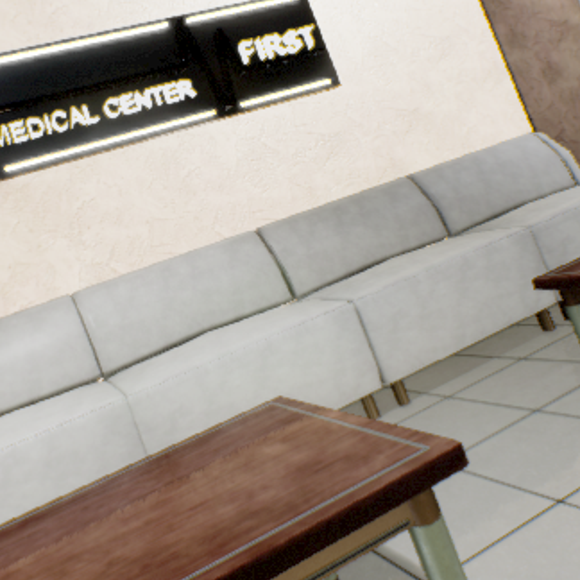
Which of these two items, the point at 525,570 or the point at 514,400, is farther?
the point at 514,400

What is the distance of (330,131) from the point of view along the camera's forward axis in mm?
4065

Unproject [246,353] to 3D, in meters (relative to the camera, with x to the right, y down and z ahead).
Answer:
(-0.22, 0.28, 2.70)

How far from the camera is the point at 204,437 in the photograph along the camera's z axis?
170 centimetres

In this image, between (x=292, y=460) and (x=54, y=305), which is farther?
(x=54, y=305)

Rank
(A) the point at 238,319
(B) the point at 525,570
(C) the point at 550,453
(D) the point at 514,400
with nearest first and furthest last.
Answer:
1. (B) the point at 525,570
2. (C) the point at 550,453
3. (D) the point at 514,400
4. (A) the point at 238,319

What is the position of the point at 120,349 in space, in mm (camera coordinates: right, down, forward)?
(-921, 319, 3025)

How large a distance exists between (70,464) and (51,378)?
0.69m

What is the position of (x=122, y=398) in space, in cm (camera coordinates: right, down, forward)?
(-73, 46, 245)

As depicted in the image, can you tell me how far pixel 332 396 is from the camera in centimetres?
288

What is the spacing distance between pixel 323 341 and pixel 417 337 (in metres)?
0.53

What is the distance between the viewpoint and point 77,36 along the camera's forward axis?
3.31 m

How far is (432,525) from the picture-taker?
1193 mm

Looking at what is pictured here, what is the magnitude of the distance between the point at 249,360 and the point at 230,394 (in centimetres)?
18

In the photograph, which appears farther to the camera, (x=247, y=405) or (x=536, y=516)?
(x=247, y=405)

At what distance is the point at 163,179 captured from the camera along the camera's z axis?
138 inches

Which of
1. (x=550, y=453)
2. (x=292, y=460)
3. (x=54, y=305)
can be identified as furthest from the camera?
(x=54, y=305)

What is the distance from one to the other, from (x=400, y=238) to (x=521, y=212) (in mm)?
756

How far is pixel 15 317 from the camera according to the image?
292 cm

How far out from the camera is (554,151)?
4.62 metres

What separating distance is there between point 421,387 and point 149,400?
1.53m

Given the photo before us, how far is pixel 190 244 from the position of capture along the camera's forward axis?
355 cm

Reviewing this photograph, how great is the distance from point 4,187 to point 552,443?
2891 mm
